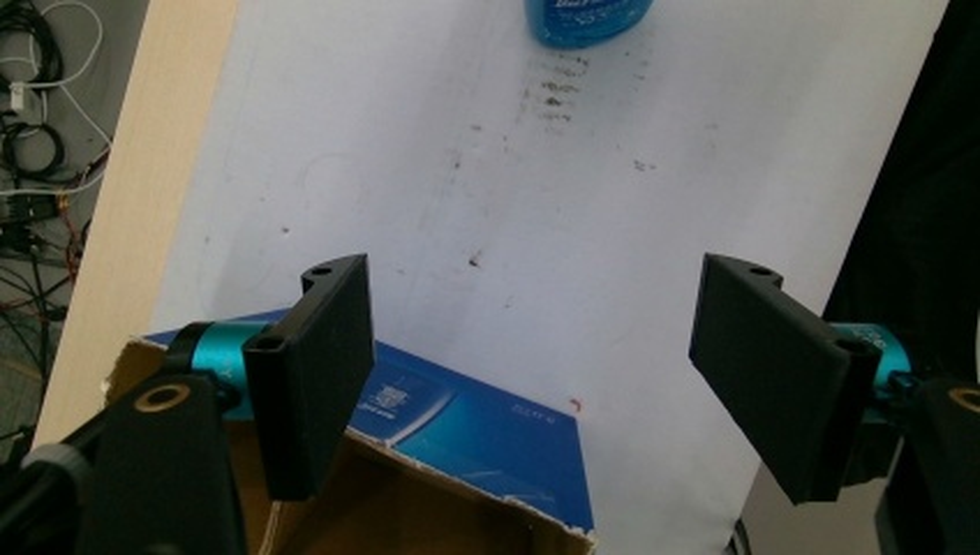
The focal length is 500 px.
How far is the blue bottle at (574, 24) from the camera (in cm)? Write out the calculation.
Real span ≈ 7.5 cm
Endpoints: (530, 24), (634, 24)
Span in the image = 634 − 530 = 104 px
Depth = focal length × real span ÷ span in the image = 500 × 7.5 ÷ 104 = 36.1 cm
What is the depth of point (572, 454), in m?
0.316
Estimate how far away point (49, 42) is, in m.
1.093
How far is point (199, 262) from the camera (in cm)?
41.4
